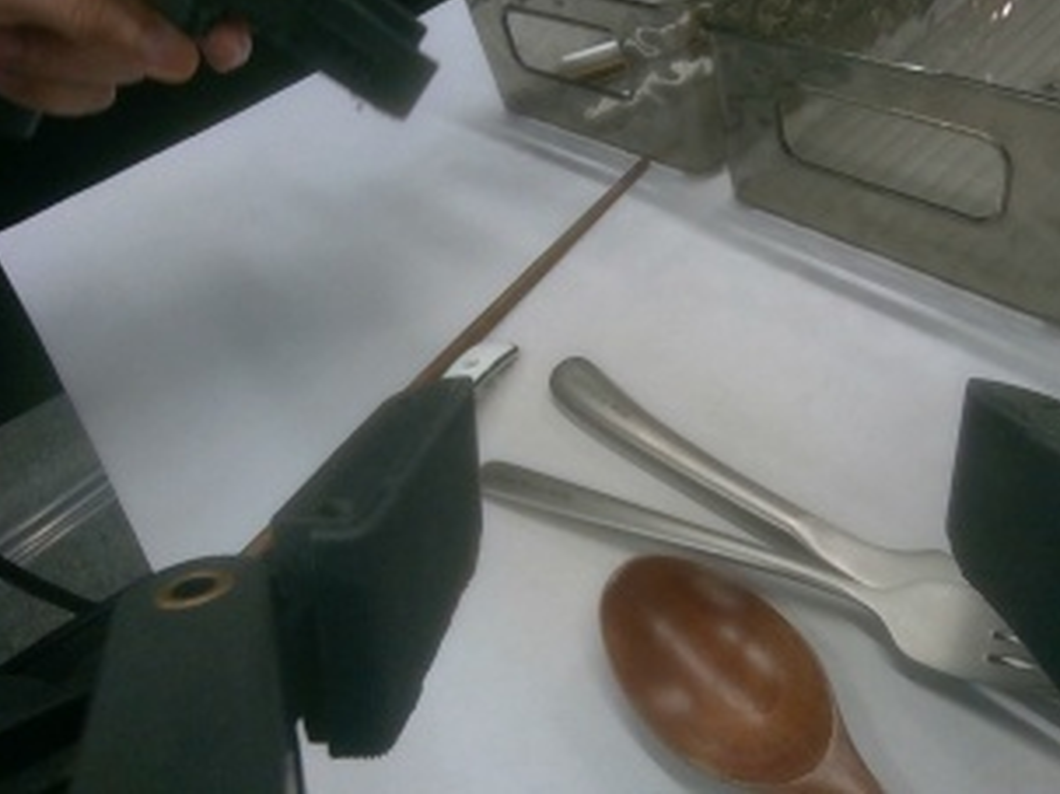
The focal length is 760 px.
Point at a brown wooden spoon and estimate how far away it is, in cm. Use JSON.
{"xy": [718, 680], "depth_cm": 17.1}
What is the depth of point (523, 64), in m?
0.372
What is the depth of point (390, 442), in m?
0.080
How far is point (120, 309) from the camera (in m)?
0.358
